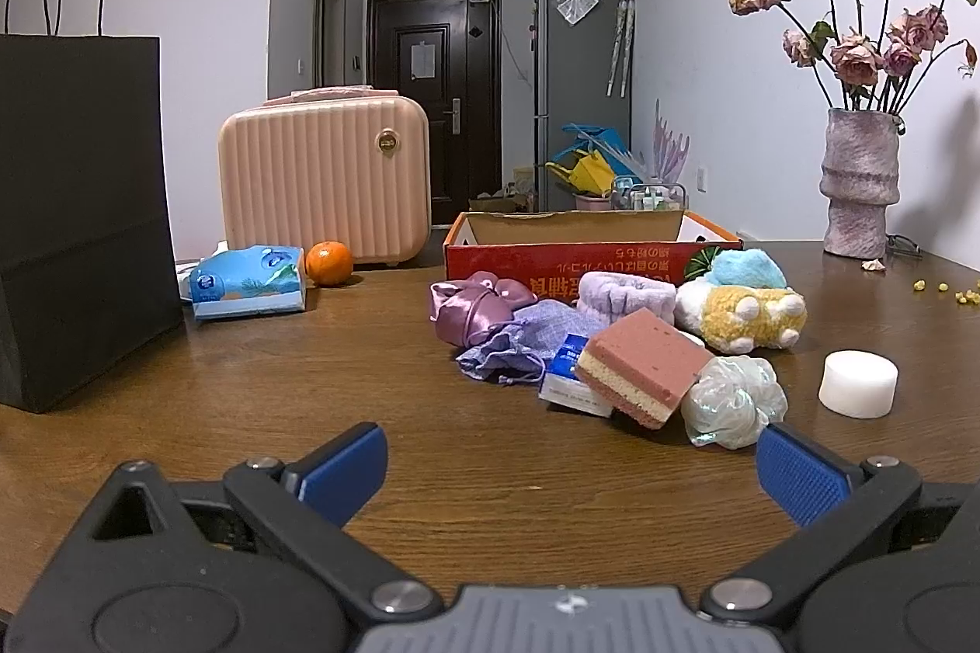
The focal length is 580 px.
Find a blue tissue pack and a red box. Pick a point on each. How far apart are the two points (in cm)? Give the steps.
Blue tissue pack: pixel (259, 279), depth ≈ 58.3 cm
Red box: pixel (540, 251), depth ≈ 61.6 cm
Offset across the image ≈ 31.6 cm
Depth offset = 61.6 − 58.3 = 3.3 cm
Distance = √(offset across the image² + depth offset²) = √(31.6² + 3.3²) = 31.8 cm
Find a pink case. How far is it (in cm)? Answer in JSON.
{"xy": [311, 170], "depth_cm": 73.6}
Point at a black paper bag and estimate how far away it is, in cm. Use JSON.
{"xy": [82, 201], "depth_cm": 39.6}
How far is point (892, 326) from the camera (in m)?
0.575
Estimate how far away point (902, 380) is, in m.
0.443
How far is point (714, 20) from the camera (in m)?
1.987
